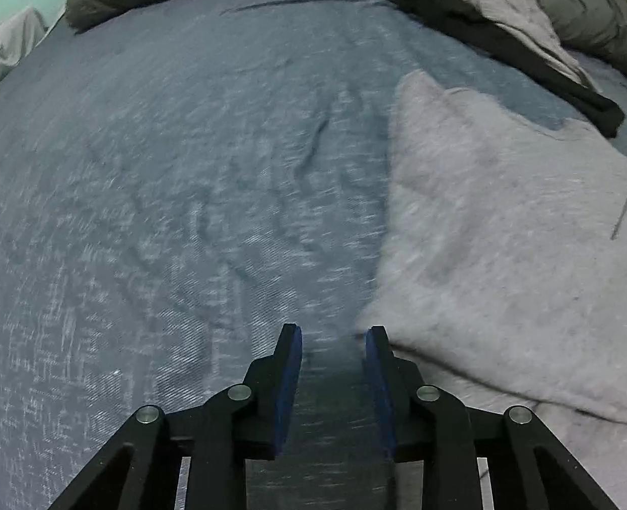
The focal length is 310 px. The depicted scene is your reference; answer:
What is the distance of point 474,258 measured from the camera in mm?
169

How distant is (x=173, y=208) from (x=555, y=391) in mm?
278

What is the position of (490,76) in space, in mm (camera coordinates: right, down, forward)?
(252, -259, 340)

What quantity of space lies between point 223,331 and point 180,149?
16.0 cm

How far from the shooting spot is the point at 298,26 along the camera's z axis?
14.54 inches

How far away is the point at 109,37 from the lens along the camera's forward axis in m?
0.397

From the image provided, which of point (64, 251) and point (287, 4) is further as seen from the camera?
point (287, 4)

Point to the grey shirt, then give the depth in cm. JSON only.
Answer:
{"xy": [508, 235], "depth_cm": 18.4}

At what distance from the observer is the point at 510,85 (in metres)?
0.334

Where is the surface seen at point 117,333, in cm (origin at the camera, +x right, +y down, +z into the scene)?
(-12.0, 4.8, 15.7)

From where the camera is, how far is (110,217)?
198 mm

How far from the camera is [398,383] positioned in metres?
0.082

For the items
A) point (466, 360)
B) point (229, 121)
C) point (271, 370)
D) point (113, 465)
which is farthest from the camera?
point (229, 121)

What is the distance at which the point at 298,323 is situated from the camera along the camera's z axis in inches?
6.64

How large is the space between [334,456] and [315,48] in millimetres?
417

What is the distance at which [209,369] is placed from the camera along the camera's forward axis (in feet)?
0.504

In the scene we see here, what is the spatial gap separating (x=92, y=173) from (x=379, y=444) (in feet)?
0.996

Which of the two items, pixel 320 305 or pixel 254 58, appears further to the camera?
pixel 254 58
